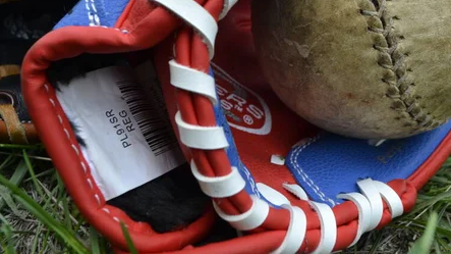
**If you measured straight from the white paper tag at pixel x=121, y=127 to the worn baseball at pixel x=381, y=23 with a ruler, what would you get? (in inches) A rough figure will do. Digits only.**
3

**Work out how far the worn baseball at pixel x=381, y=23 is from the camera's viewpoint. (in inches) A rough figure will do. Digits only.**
10

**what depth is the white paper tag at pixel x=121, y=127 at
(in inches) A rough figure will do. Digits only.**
10

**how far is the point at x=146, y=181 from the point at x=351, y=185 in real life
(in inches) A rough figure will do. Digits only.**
3

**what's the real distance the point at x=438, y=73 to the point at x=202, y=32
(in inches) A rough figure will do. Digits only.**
3

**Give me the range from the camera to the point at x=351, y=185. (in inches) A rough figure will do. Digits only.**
11

